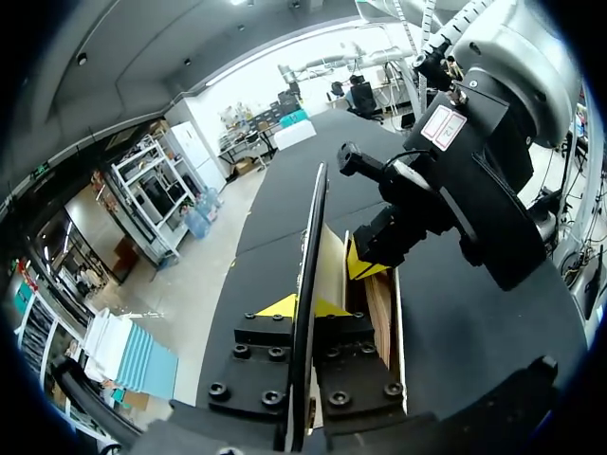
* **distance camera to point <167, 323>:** 1.7 m
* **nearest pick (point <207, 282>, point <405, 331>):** Point <405, 331>
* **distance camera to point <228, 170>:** 5.3 m
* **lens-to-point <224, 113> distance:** 4.8 m
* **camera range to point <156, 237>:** 2.6 m
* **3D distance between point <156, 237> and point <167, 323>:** 1.5 m
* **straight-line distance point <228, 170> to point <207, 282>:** 4.1 m
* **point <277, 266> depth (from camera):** 0.5 m
